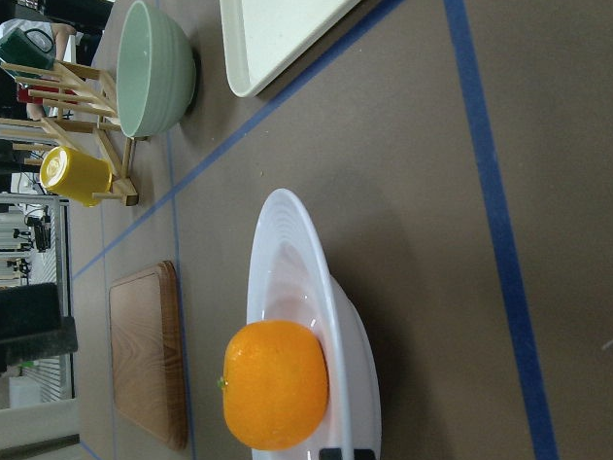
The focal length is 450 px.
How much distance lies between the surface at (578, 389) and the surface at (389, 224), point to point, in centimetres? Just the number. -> 11.4
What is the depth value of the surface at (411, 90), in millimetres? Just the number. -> 232
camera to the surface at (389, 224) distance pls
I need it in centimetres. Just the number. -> 24.2
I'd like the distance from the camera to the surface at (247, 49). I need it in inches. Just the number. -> 14.6
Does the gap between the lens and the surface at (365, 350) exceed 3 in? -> Yes
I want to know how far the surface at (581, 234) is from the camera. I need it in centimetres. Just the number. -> 16.5
